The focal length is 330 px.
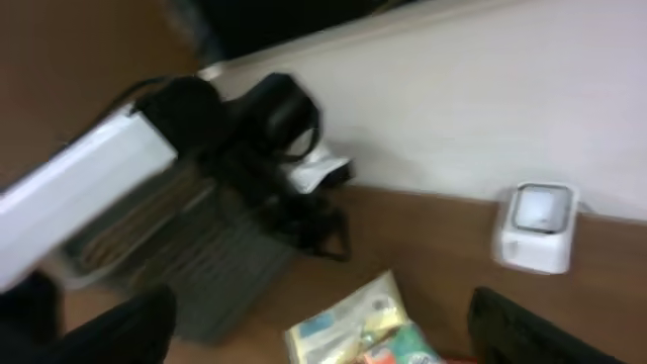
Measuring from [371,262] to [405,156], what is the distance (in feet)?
0.825

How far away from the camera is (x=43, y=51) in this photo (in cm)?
87.7

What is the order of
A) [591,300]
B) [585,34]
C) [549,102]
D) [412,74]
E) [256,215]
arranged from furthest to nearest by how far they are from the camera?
[412,74] > [549,102] > [591,300] > [585,34] > [256,215]

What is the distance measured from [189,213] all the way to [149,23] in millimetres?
781

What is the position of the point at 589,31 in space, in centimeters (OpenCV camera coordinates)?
(33.7, -18.6, 40.7)

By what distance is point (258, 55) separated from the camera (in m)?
0.832

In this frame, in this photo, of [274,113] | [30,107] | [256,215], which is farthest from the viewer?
[30,107]

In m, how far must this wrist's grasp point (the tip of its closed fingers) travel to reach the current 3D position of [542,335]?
0.054

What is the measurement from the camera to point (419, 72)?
58.8 cm

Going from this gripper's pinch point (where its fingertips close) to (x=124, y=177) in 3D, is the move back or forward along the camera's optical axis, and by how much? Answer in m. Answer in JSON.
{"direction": "forward", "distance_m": 0.182}

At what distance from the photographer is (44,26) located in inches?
34.16

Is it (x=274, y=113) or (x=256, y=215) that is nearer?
(x=274, y=113)

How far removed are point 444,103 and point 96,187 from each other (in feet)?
1.792

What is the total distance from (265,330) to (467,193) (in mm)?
498

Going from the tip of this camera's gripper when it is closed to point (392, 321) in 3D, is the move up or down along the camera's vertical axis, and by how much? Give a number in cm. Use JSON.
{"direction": "down", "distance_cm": 17.4}

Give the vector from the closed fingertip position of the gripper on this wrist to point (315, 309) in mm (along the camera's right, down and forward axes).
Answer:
(-9, 208, 520)

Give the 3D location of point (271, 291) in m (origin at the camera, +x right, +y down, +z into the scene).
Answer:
(-0.105, 0.237, 0.699)

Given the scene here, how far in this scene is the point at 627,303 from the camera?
428 millimetres

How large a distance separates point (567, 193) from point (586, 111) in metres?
0.122

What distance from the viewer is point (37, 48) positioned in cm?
86.7

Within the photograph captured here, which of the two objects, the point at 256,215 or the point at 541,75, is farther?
the point at 541,75

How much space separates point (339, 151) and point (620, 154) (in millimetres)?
562

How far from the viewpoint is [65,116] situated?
36.81 inches

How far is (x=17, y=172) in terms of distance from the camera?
2.926ft

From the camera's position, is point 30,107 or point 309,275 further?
point 30,107

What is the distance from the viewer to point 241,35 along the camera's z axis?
0.855 meters

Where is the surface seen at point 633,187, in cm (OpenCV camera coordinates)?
(47.2, 1.0, 49.0)
